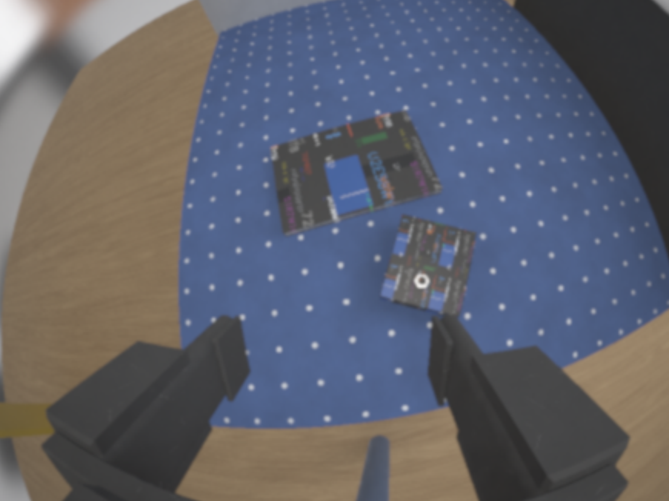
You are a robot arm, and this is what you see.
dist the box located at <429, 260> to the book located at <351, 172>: 6.0 inches
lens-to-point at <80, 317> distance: 60.6 inches
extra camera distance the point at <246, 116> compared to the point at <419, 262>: 5.9 inches
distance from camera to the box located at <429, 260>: 11.7 inches
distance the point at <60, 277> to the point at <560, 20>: 126.6 inches
